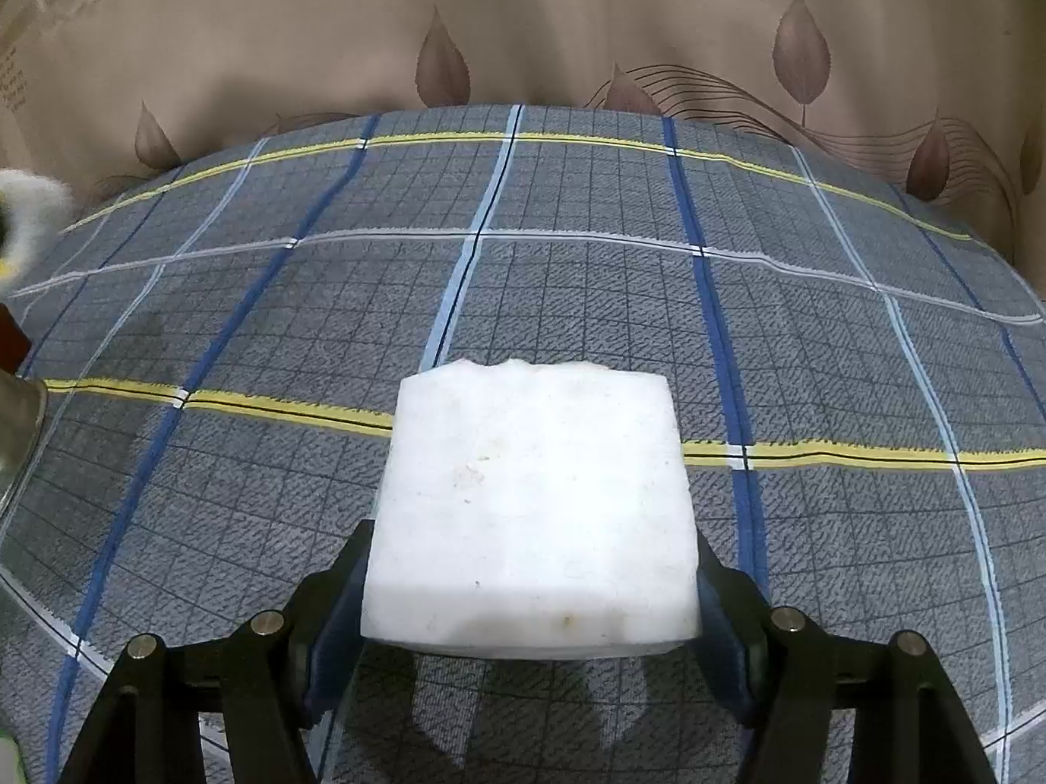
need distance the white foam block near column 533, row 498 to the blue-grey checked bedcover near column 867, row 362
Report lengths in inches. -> Approx. 6.2 inches
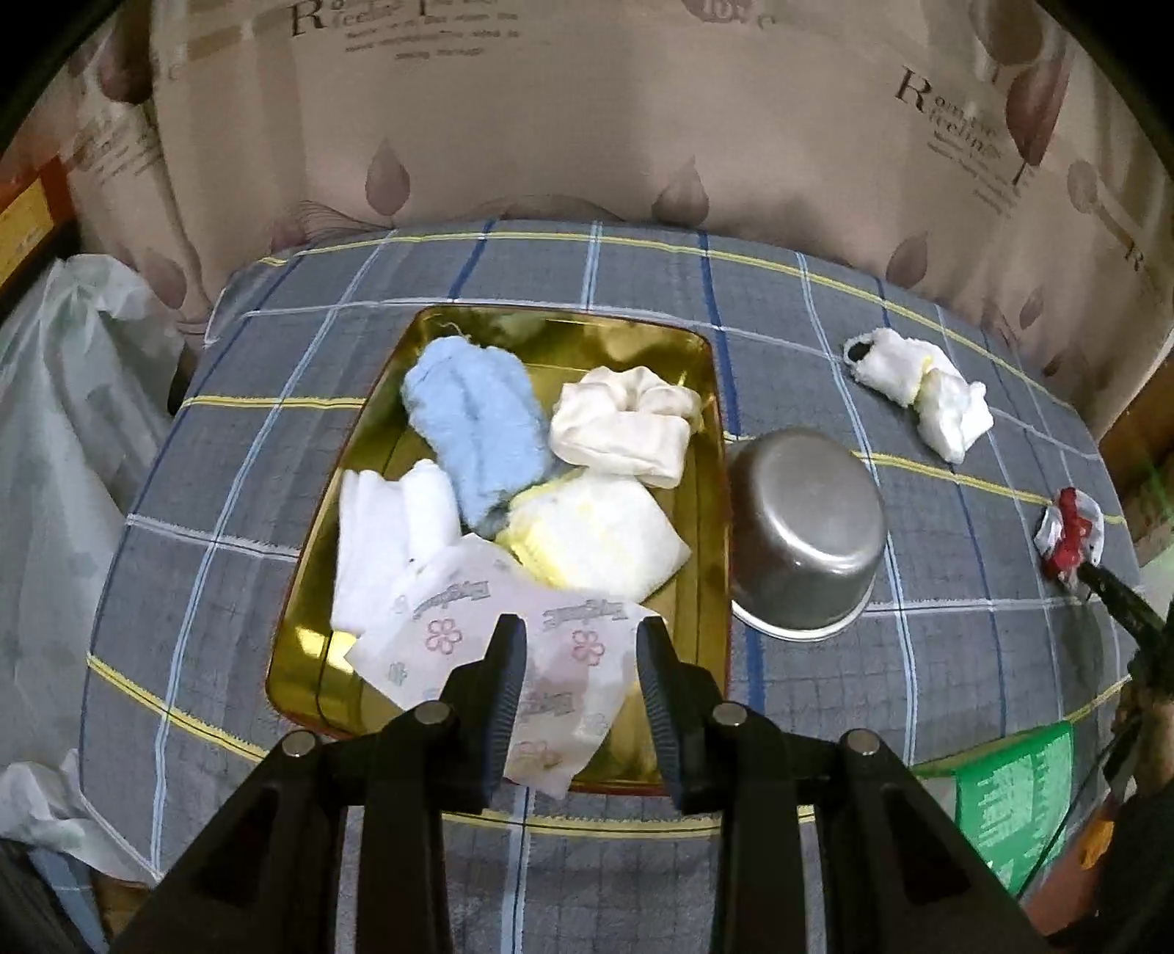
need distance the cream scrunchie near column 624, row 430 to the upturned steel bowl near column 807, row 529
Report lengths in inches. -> Approx. 3.9 inches
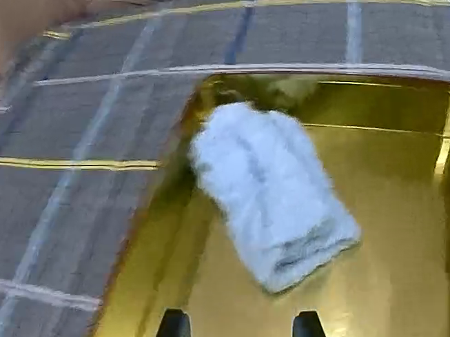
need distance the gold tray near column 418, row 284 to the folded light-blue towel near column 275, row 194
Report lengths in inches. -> Approx. 3.6 inches
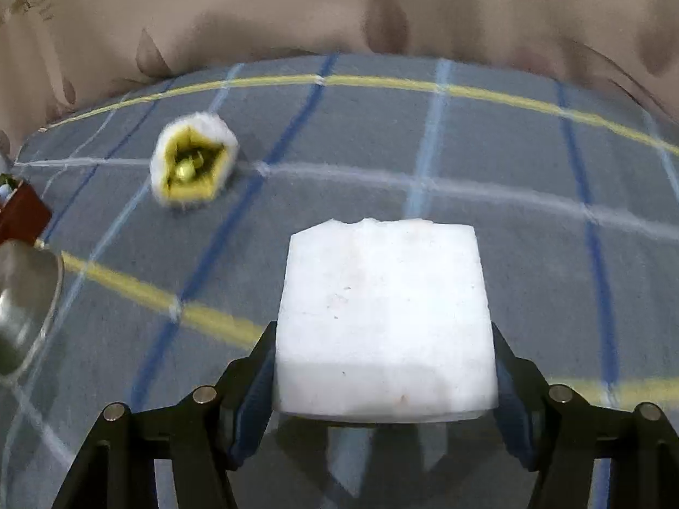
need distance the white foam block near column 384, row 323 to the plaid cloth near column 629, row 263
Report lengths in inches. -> Approx. 5.8 inches
